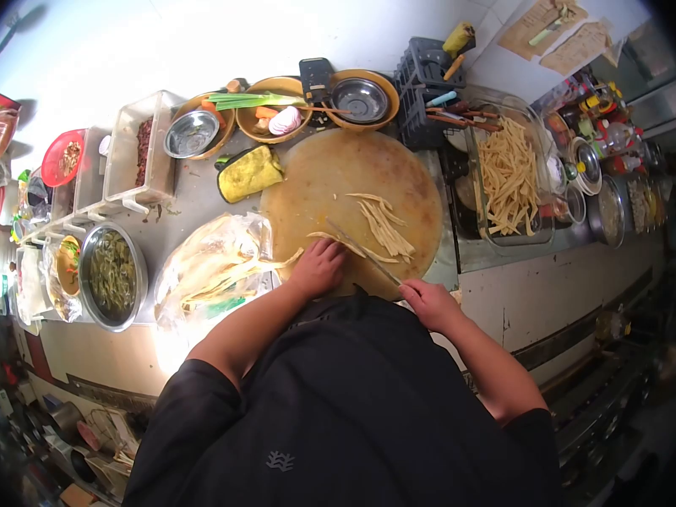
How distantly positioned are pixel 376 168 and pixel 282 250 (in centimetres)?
29.1

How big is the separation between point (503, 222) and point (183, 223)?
2.547 feet

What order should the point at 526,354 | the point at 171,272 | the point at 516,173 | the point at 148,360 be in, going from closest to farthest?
1. the point at 516,173
2. the point at 171,272
3. the point at 148,360
4. the point at 526,354

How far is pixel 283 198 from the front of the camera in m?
0.576

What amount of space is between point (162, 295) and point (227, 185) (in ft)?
1.031

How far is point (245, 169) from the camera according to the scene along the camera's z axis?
1.815 ft

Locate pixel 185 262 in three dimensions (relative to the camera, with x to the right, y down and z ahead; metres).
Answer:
(-0.336, 0.020, 0.504)

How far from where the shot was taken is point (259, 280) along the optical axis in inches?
23.00

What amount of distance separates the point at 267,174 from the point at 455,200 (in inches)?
18.33

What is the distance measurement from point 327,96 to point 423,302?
49.4cm

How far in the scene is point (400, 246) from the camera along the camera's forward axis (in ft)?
1.914

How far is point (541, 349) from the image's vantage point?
58.55 inches

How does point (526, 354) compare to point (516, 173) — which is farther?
point (526, 354)

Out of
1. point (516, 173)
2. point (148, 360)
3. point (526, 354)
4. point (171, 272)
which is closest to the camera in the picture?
point (516, 173)

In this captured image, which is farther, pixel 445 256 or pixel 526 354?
pixel 526 354

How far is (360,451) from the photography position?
174 mm

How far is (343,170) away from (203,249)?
0.357 metres

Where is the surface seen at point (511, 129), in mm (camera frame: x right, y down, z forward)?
(442, -312, 494)

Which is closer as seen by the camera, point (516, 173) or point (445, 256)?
point (516, 173)

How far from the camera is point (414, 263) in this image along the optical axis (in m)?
0.590

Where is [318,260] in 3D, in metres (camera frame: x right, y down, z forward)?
(-0.039, 0.013, 0.516)

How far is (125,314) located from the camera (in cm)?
50.4

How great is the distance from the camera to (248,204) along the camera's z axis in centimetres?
58.9
